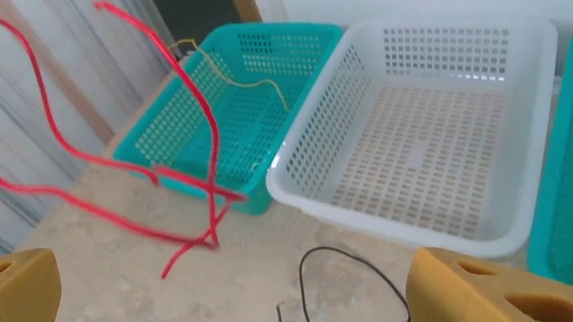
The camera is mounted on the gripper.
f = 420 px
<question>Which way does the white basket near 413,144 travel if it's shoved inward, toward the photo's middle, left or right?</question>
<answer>left</answer>
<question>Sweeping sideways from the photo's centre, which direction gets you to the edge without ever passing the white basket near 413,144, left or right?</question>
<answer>left</answer>
